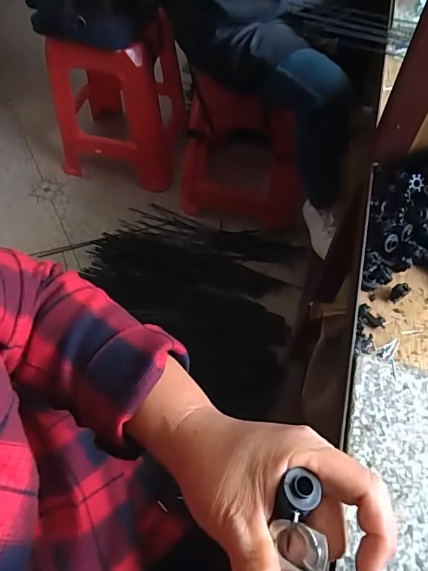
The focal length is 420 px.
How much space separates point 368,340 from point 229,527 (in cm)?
22.1

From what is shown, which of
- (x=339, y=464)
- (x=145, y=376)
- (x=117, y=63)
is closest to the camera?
(x=339, y=464)

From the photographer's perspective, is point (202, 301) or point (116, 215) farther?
point (116, 215)

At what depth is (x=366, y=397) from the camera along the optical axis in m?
0.325

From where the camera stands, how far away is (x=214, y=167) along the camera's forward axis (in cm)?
159.7

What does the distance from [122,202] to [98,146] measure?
8.27 inches

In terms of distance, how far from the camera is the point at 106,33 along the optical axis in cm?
114.4

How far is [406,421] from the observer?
0.315 metres

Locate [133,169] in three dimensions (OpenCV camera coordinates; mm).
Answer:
(-312, -454, 1602)

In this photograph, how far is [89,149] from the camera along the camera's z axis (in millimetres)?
1449

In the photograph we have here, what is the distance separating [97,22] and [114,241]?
64.6cm

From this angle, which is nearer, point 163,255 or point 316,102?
point 316,102

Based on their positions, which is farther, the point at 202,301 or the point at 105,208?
the point at 105,208

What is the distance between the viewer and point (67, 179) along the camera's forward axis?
1.612 m

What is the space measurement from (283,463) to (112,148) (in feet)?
4.770

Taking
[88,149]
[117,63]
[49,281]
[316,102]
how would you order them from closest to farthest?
[49,281], [316,102], [117,63], [88,149]

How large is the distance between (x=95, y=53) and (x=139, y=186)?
499 mm

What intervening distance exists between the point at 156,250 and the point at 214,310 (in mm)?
291

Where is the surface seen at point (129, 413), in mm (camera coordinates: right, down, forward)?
(-51, 77, 268)

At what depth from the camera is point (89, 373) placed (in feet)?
0.964

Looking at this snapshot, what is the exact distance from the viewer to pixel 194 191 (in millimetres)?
1486

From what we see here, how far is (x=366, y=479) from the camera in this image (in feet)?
0.661

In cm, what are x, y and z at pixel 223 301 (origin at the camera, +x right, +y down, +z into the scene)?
(3.2, 4.4, 129.8)
